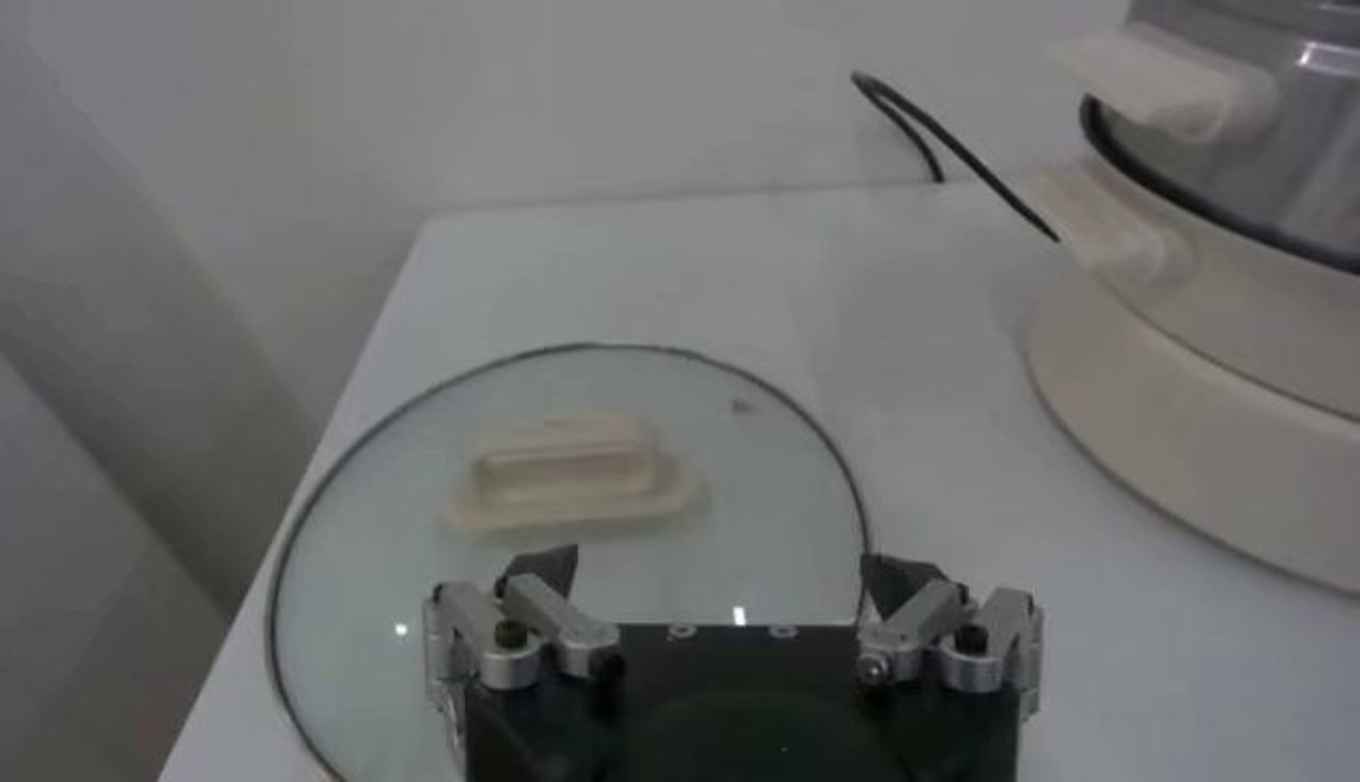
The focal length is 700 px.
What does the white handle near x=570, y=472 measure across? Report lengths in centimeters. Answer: About 5 cm across.
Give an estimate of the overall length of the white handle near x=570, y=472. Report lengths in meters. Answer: Around 0.10 m, longest side.
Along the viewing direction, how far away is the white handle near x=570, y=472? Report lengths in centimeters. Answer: Approximately 31 cm.
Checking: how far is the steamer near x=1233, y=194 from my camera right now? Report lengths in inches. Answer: Roughly 10 in.
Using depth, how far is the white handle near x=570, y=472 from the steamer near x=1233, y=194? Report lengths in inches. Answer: It comes to 11 in.
